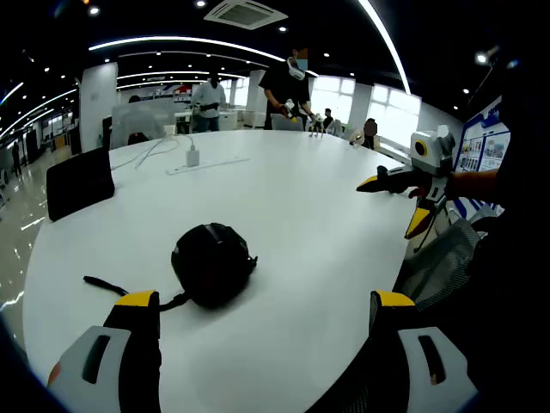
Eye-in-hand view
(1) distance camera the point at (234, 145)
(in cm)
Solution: About 82.4cm.
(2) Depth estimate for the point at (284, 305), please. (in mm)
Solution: About 210mm.
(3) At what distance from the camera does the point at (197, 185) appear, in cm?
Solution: About 44.2cm.
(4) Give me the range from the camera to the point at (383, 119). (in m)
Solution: About 4.003m.
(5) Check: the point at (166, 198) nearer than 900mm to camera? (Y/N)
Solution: Y.
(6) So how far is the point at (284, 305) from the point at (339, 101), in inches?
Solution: About 245.2in.
